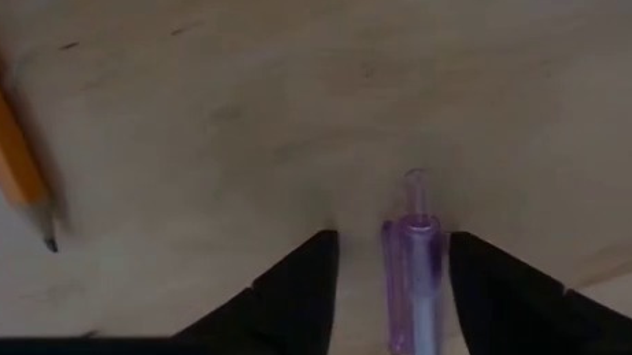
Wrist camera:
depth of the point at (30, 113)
It's about 8.6 cm away.
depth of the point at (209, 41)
It's about 7.9 cm away.
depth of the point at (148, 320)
It's about 10.7 cm away.
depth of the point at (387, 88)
It's about 8.0 cm away.
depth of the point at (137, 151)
It's about 8.8 cm away.
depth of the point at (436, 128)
It's about 8.2 cm away.
